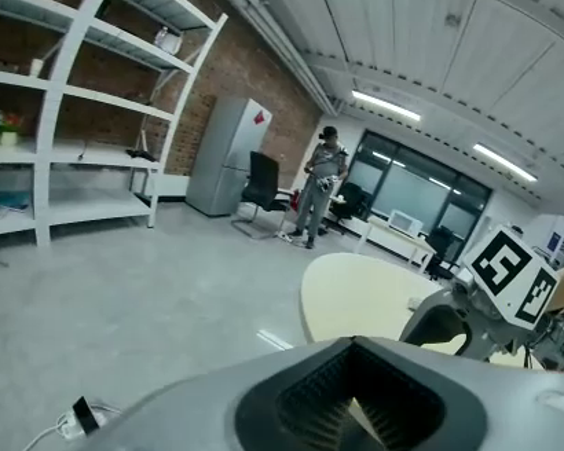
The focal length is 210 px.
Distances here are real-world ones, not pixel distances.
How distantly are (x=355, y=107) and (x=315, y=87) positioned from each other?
4.890 feet

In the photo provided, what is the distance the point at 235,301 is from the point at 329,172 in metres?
1.987

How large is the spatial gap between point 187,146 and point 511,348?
3.069 meters

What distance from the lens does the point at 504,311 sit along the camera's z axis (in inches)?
4.11

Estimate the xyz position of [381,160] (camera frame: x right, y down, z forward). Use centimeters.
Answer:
(230.1, -162.3, 448.6)

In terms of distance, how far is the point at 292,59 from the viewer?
2753 millimetres

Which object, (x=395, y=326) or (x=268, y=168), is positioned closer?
(x=395, y=326)

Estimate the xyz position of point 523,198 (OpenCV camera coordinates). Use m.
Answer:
(5.292, -0.759, 2.673)

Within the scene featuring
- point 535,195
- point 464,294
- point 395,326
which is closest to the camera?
point 464,294

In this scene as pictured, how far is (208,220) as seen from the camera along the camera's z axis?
2592 millimetres

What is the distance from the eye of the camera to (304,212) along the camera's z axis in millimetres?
2996

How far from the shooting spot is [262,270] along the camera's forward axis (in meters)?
1.950

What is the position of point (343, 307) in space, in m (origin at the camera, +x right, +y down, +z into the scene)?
(0.140, 0.198, 0.461)

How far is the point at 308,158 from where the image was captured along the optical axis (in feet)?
16.672

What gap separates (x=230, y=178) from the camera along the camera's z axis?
2643 millimetres

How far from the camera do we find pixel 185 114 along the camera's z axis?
233.0cm

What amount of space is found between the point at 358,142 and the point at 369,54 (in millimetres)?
2444

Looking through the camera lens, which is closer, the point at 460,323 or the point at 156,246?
the point at 460,323

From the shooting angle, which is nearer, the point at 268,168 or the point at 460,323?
the point at 460,323

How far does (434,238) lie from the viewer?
288.2 cm

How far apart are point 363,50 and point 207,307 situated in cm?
338.5

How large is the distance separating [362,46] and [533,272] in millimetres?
3289

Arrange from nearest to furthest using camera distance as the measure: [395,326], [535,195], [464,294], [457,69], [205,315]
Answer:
[464,294] → [395,326] → [205,315] → [457,69] → [535,195]
